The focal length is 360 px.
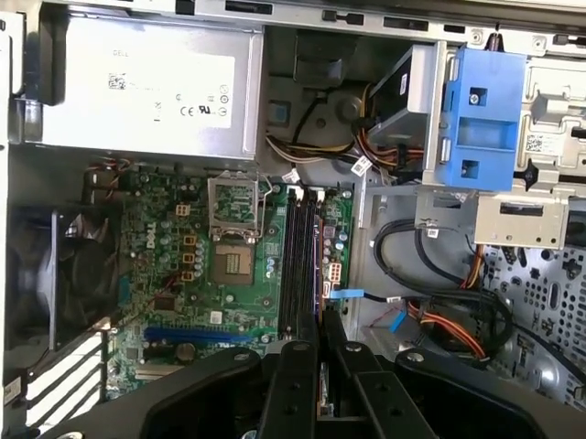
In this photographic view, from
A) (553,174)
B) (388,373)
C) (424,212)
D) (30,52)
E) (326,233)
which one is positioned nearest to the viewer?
(388,373)

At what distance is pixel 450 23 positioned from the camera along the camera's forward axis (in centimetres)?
21.1

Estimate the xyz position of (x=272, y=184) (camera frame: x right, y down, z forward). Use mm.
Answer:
(-22, -40, 365)

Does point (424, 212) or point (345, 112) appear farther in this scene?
point (345, 112)

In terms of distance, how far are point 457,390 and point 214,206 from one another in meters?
0.290

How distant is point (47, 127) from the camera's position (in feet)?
0.706

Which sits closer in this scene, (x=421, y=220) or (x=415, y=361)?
(x=415, y=361)

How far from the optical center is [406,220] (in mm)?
378

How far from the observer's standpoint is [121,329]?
1.217 ft

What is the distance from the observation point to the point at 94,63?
213 millimetres

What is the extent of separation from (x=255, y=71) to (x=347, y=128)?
0.566 ft

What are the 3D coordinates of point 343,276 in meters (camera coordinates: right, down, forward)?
(0.052, 0.055, 0.376)

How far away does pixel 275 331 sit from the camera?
14.88 inches

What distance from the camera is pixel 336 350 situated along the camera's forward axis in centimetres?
11.2

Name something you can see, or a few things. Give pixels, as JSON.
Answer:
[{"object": "loose cables", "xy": [440, 320]}]

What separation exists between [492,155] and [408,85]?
0.216 ft

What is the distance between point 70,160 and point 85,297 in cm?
10.2

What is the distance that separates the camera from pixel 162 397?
0.085 metres
